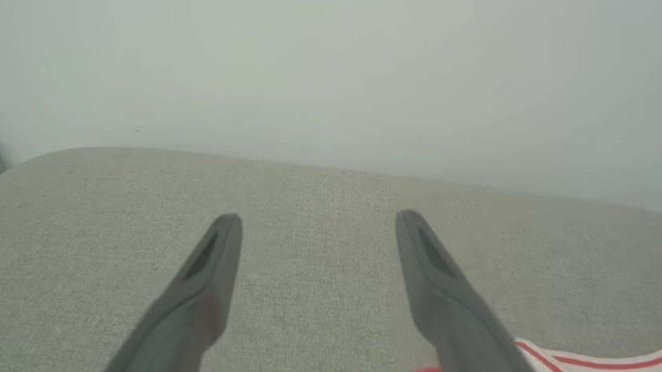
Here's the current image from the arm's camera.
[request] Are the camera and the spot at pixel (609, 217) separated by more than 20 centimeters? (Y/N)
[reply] Y.
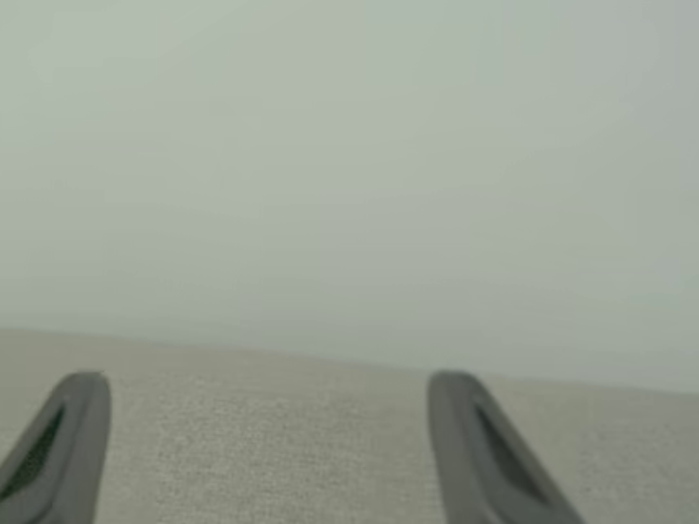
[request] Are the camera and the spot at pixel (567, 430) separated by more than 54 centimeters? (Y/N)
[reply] N.
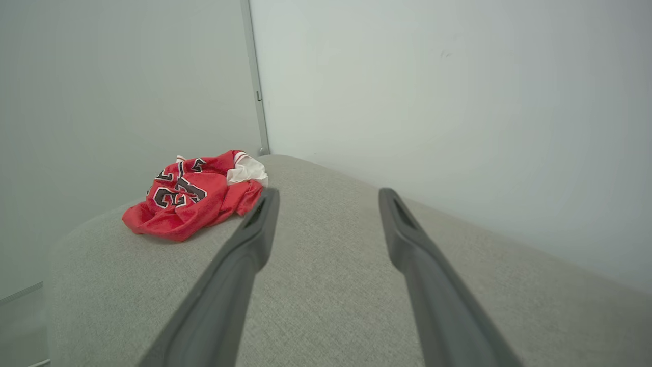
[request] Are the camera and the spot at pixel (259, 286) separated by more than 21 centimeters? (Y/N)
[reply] Y.
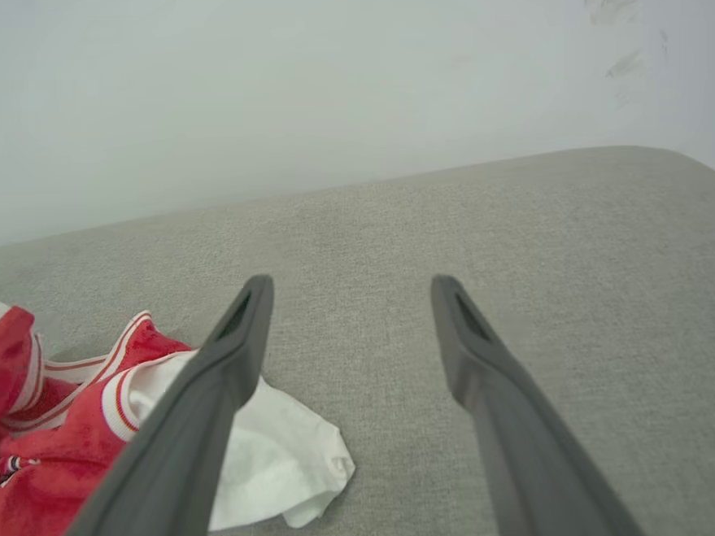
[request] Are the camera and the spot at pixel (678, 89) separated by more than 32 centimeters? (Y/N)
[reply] Y.
